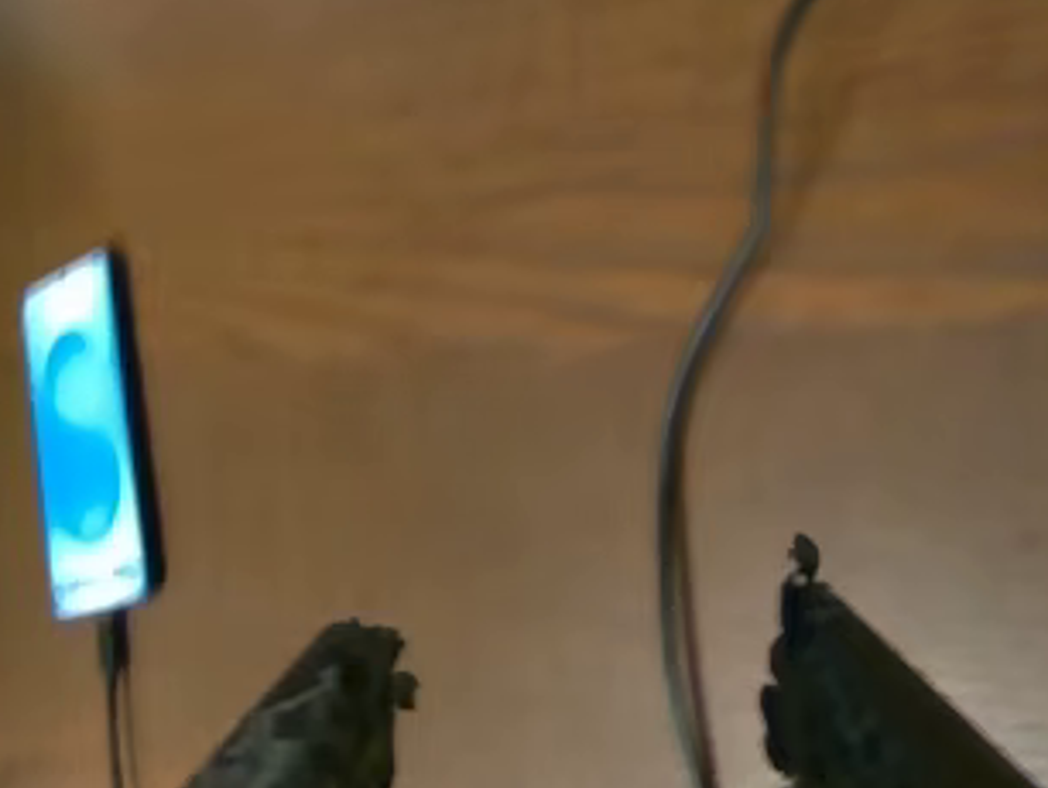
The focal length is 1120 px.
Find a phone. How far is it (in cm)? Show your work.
Pixel: (77, 313)
Edges: (69, 266), (111, 609)
Span in pixels = √((111 − 69)² + (609 − 266)²) = 346 px
Physical span ≈ 15.9 cm
Distance from the camera = focal length × physical span ÷ span in pixels = 1120 × 15.9 ÷ 346 = 51.5 cm
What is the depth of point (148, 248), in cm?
50.5
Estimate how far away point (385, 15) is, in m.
0.434
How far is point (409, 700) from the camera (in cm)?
40.0
